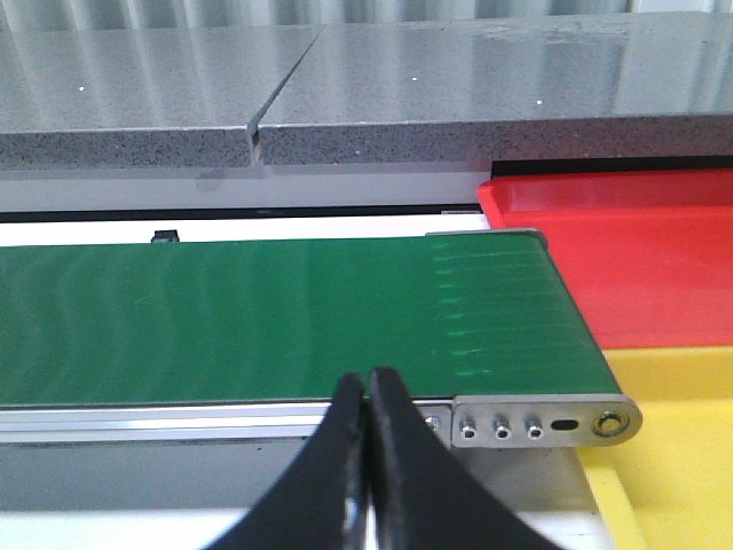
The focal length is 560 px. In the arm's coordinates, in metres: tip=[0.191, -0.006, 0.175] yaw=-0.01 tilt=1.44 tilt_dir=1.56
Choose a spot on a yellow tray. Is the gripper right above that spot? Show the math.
Yellow tray: at (677, 425)
Going straight down, the gripper lands: below the picture
Gap right in the picture ~ 0.168 m
Gap up in the picture ~ 0.151 m
Picture right, in the arm's axes = (cos(yaw), sin(yaw)) = (cos(-0.01), sin(-0.01)) = (1.000, -0.010)
Picture up, in the arm's axes = (-sin(yaw), cos(yaw)) = (0.010, 1.000)
Move = gap right * picture right + gap up * picture up = 0.168 * (1.000, -0.010) + 0.151 * (0.010, 1.000) = (0.170, 0.149) m
Target = tip + move = (0.191, -0.006) + (0.170, 0.149) = (0.361, 0.143) m
Length of the move = sqrt(0.170**2 + 0.149**2) = 0.226 m
Lined up (within 0.02 m)? 0.226 >= 0.02, so no
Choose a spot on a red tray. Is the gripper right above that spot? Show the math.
Red tray: at (641, 252)
Going straight down, the gripper lands: below the picture
Gap right in the picture ~ 0.228 m
Gap up in the picture ~ 0.341 m
Picture right, in the arm's axes = (cos(yaw), sin(yaw)) = (cos(-0.01), sin(-0.01)) = (1.000, -0.010)
Picture up, in the arm's axes = (-sin(yaw), cos(yaw)) = (0.010, 1.000)
Move = gap right * picture right + gap up * picture up = 0.228 * (1.000, -0.010) + 0.341 * (0.010, 1.000) = (0.231, 0.339) m
Target = tip + move = (0.191, -0.006) + (0.231, 0.339) = (0.422, 0.333) m
Length of the move = sqrt(0.231**2 + 0.339**2) = 0.410 m
Lined up (within 0.02 m)? 0.410 >= 0.02, so no
